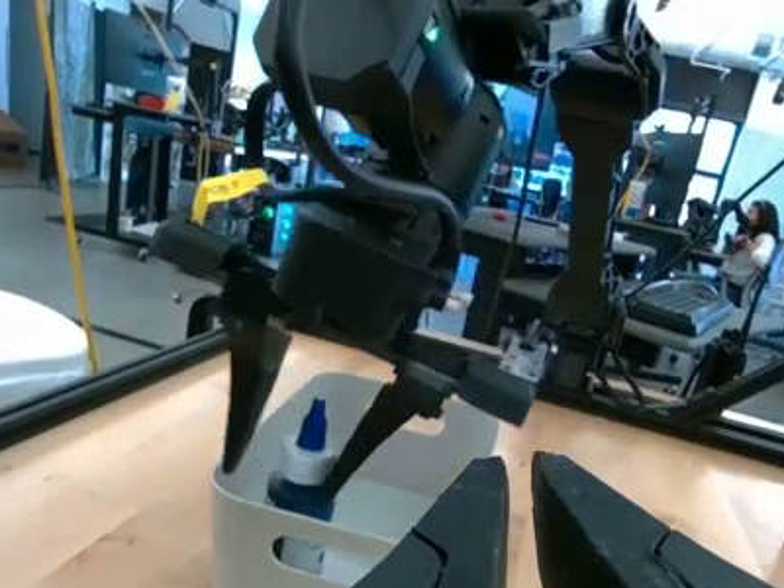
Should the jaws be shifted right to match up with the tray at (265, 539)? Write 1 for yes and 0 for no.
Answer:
0
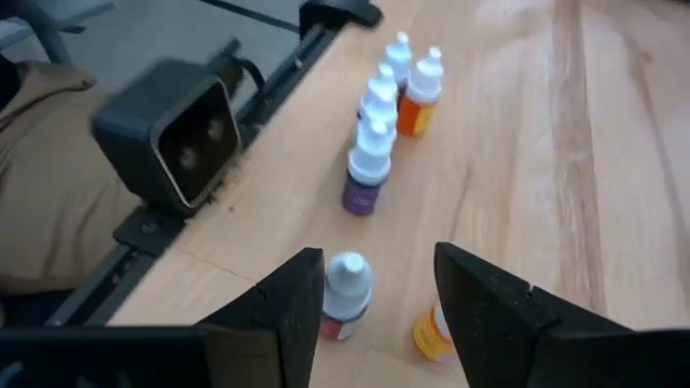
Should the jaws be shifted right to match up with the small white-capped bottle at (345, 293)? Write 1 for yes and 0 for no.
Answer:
0
